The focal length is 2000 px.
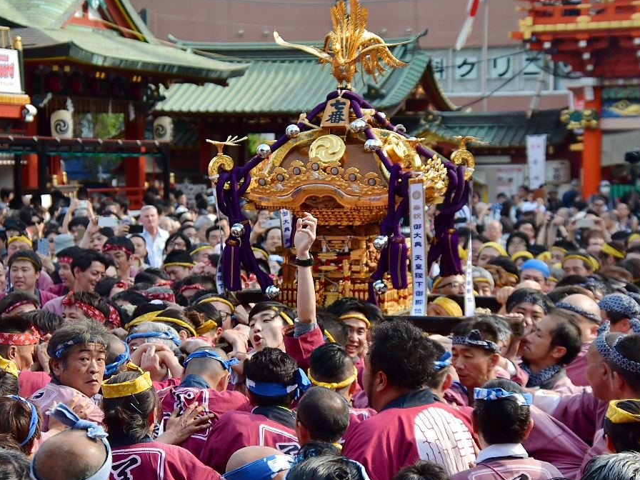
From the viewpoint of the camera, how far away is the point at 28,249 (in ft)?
52.4

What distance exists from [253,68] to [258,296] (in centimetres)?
3195

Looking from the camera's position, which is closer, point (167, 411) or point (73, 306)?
point (167, 411)

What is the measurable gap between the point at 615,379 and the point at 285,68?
3801 centimetres

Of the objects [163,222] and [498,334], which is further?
[163,222]

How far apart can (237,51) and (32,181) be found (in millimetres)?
12328

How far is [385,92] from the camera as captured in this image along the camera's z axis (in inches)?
1636

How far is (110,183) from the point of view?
4009 centimetres

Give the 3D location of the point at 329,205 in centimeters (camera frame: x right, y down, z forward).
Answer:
(6, -23, 1337)

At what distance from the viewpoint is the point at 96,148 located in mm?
28623

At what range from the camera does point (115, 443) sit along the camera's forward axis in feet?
22.3

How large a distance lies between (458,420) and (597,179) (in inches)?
1249

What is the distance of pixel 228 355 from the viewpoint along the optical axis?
9.89 meters

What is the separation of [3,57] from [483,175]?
18.1 m

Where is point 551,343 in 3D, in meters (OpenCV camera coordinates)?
(1.12, 0.50, 9.64)

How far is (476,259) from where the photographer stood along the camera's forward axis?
64.1 feet

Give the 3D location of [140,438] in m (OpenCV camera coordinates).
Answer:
(-0.62, 0.68, 6.85)

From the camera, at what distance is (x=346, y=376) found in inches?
315

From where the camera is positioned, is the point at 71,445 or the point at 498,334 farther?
the point at 498,334

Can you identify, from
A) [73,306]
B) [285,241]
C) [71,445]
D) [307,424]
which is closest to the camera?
[71,445]

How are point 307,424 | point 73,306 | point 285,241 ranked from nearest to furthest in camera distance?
point 307,424
point 73,306
point 285,241

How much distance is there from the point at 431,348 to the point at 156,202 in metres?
20.5

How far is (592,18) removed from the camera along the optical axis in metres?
35.3
